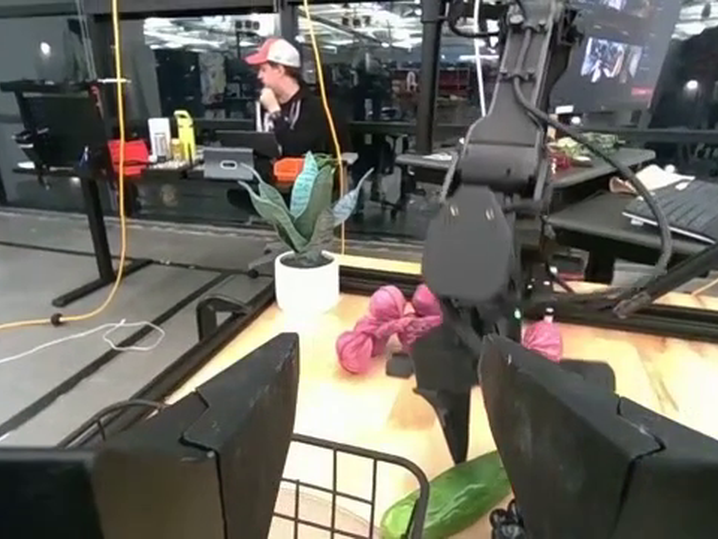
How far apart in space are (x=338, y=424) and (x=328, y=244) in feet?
1.165

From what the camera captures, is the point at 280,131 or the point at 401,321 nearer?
the point at 401,321

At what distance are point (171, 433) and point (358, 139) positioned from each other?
365.9 cm

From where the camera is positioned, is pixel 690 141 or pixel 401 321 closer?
pixel 401 321

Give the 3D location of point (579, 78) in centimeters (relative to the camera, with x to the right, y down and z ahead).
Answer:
(53.4, -46.2, 118.0)

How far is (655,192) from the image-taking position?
1210 millimetres

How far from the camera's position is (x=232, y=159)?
8.916 ft

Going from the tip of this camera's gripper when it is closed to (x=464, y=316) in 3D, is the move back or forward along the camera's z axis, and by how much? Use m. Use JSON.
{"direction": "forward", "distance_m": 0.257}

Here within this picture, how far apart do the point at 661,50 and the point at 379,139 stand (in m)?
2.314

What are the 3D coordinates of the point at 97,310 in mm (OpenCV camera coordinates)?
(-1616, 255, 2936)

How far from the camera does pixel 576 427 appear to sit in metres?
0.069

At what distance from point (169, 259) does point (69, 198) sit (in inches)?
75.58

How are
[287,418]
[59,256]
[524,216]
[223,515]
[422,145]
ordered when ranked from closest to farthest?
[223,515] → [287,418] → [524,216] → [422,145] → [59,256]

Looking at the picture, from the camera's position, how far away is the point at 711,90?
130.32 inches

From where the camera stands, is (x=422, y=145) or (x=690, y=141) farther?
(x=690, y=141)

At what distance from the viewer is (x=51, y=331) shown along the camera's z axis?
8.758 feet

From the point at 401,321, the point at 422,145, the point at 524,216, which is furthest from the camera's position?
the point at 422,145

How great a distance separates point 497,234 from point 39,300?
11.378ft

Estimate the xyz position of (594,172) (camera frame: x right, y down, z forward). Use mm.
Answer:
(624, -256, 1291)

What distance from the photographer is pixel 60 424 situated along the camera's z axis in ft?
6.401

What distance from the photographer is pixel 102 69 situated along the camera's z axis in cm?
402.6

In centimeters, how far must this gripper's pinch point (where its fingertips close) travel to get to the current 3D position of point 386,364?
51.9

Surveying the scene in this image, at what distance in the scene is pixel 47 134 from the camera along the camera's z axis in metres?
2.622

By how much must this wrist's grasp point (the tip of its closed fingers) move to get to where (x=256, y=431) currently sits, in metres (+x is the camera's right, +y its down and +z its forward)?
(-0.023, 0.005, -0.036)

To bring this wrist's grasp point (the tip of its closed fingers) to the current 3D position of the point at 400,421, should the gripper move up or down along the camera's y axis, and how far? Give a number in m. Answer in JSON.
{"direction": "down", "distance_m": 0.151}

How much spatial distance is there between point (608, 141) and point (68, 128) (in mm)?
2614

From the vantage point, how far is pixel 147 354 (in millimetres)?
2486
